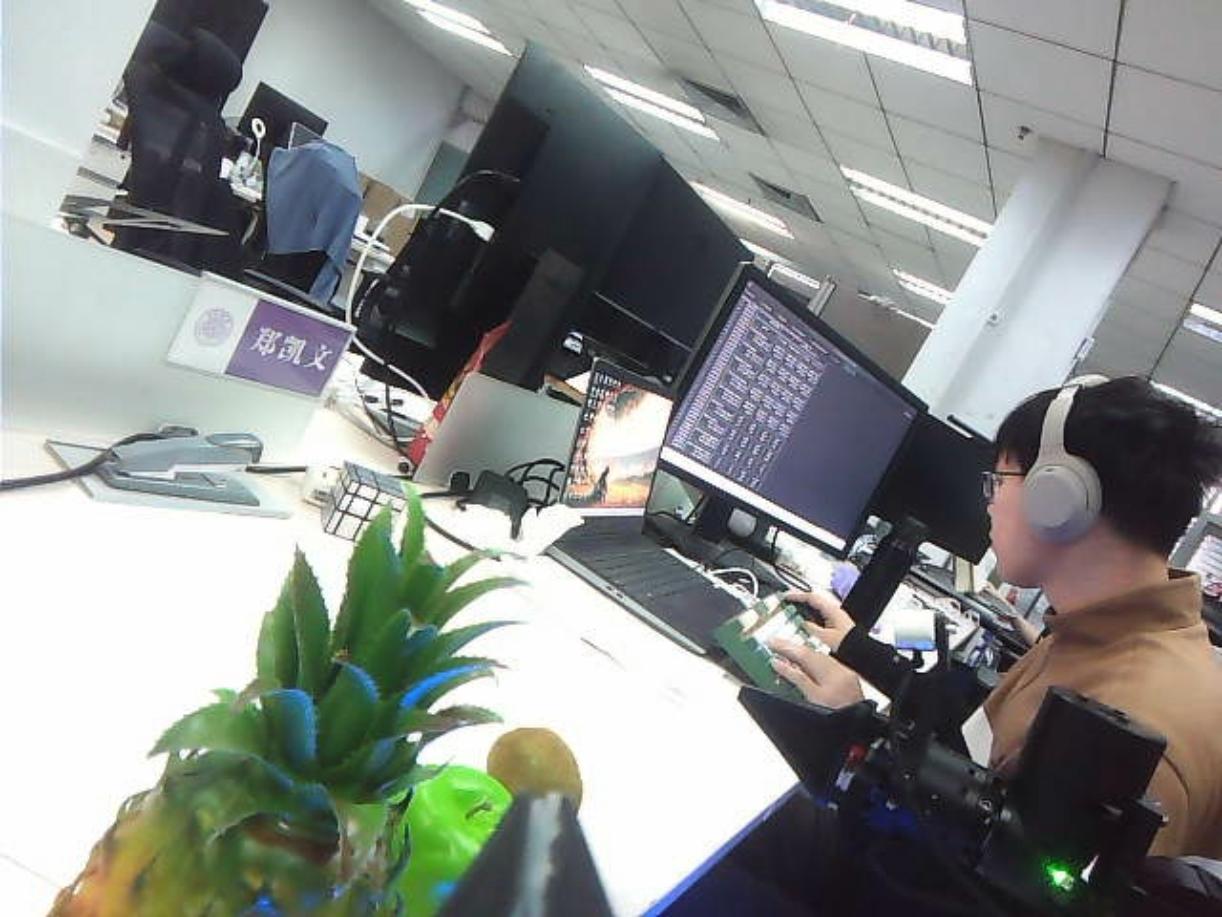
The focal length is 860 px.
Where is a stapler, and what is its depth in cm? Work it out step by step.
Location: (193, 467)
Edges: (108, 460), (244, 469)
Size in the image = √((244 - 108)² + (469 - 460)²) = 136 px
Actual size ≈ 10.9 cm
Depth = focal length · actual size / size in the image = 860 · 10.9 / 136 = 68.9 cm
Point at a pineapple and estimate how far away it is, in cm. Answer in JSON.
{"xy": [273, 812], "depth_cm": 25.7}
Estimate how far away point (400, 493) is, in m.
0.849
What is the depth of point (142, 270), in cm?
71.2
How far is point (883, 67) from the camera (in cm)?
437.4
